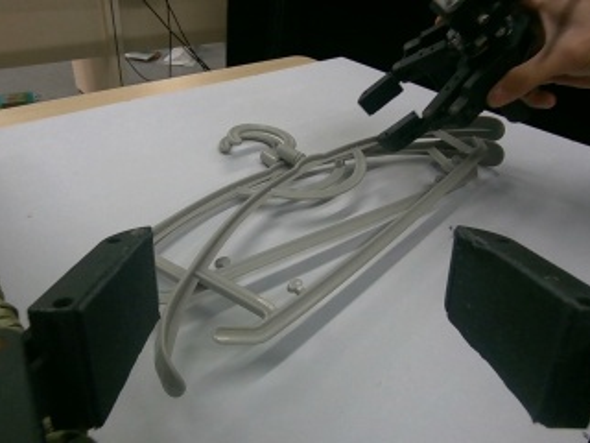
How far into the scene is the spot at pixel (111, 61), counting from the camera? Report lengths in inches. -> ~63.9 in
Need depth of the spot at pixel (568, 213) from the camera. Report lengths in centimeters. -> ~39.1 cm
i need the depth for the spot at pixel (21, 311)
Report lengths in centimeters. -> ~22.0 cm
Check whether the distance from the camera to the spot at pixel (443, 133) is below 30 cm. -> No
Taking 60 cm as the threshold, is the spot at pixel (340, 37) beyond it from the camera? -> Yes
